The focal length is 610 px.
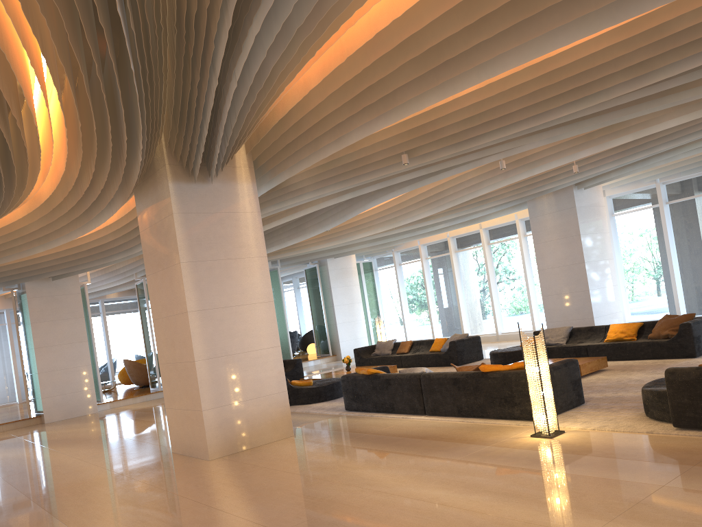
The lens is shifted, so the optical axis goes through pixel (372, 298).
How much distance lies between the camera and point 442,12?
4.92m

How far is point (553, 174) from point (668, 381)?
7.42 m

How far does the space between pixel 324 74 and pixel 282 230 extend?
8940 millimetres

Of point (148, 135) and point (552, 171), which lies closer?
point (148, 135)

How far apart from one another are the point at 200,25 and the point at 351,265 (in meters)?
17.1

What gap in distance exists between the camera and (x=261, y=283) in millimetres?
8306

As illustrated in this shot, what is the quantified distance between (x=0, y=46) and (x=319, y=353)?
17.4 meters

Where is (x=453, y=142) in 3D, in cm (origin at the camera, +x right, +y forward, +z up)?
(109, 814, 209)

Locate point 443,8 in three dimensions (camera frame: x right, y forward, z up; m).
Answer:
(0.57, 4.91, 2.34)

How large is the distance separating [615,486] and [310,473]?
9.80 ft

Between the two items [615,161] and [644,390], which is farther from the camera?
[615,161]

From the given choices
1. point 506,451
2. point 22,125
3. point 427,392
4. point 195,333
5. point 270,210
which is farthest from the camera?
point 270,210

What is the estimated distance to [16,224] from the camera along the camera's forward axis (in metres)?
10.4

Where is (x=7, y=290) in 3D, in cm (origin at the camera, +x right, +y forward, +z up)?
(-909, 1517, 20)

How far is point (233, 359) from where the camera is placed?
26.0ft

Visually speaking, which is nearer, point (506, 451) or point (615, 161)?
point (506, 451)

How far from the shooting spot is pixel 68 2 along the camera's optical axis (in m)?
4.58

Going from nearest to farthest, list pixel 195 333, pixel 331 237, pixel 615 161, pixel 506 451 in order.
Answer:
1. pixel 506 451
2. pixel 195 333
3. pixel 615 161
4. pixel 331 237

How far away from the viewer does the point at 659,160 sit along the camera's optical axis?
11.5 meters

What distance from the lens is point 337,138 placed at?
729 cm

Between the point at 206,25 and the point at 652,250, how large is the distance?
43.6ft

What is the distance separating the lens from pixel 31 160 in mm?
8270

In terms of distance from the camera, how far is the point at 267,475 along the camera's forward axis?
21.0 ft
